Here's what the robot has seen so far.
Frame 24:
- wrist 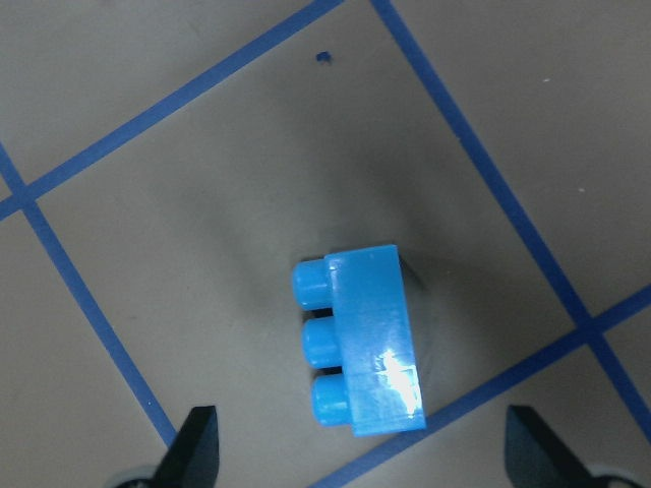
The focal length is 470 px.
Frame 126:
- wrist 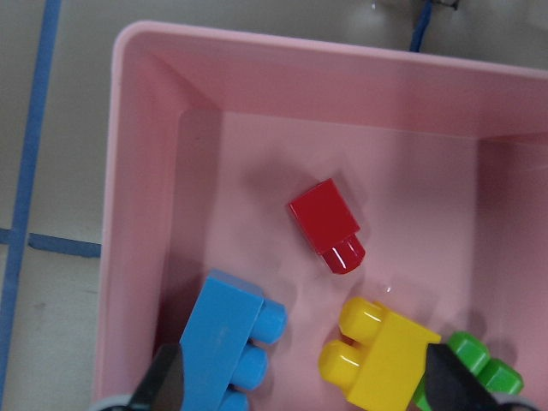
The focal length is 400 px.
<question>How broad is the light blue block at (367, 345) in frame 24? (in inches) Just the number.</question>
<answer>2.3</answer>
